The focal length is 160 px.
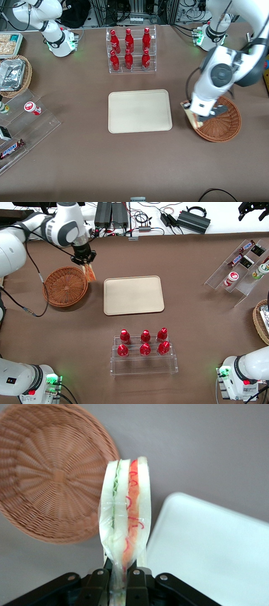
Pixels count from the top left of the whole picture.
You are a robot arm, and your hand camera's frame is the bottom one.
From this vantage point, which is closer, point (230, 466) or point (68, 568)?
point (230, 466)

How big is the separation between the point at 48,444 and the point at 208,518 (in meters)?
0.397

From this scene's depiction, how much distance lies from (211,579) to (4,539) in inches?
21.88

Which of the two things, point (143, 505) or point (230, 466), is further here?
point (230, 466)

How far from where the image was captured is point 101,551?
0.423 meters

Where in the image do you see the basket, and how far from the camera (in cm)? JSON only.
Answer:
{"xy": [50, 475], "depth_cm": 37.0}

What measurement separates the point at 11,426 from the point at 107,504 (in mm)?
325

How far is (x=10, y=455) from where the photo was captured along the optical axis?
1.161 ft

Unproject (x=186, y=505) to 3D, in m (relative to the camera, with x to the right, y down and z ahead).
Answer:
(0.117, -0.004, 0.377)

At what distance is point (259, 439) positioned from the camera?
0.338 m

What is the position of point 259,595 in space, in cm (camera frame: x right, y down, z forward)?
(31.9, 22.9, 42.2)

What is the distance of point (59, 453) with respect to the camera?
35.6 centimetres

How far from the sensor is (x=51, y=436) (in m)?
0.348

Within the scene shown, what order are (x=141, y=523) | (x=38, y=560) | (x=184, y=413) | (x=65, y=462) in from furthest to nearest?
(x=38, y=560) → (x=65, y=462) → (x=184, y=413) → (x=141, y=523)

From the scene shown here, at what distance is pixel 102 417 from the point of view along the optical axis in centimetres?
34.5

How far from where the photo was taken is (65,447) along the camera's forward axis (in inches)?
13.84

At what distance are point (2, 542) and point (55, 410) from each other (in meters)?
0.369

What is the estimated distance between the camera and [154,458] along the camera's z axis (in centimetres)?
36.0
